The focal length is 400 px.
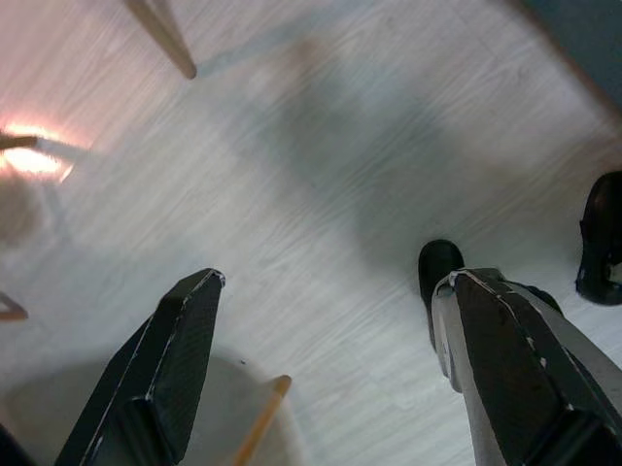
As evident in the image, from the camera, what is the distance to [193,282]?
0.310 ft

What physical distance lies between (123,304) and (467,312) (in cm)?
78.1

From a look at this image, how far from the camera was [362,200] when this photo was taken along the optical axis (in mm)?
632

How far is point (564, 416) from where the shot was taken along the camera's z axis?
6.4 centimetres

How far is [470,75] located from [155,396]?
0.626m

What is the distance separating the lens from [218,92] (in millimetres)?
653

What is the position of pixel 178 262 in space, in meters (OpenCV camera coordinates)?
(-0.244, 0.055, 0.720)

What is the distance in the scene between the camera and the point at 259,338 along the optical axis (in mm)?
705

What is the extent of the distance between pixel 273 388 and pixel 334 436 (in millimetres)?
138

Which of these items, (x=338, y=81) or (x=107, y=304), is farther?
(x=107, y=304)

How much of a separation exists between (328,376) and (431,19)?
1.939 ft

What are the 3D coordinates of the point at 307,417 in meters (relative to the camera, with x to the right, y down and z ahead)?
(-0.010, 0.335, 0.712)

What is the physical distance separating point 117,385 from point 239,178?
621 millimetres

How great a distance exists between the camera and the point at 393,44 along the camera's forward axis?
0.589m

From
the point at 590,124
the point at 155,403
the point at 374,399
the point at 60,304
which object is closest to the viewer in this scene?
the point at 155,403

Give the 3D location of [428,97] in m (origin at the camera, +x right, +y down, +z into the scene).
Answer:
(0.172, -0.202, 0.593)

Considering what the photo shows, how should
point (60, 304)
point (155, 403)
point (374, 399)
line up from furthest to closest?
point (60, 304)
point (374, 399)
point (155, 403)

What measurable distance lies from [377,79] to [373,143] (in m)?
0.096

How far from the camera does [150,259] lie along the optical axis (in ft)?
2.407

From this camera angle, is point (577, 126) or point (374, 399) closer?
point (577, 126)

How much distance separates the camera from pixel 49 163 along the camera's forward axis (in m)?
0.743

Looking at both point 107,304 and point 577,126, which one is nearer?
point 577,126

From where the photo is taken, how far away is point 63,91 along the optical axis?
716 mm
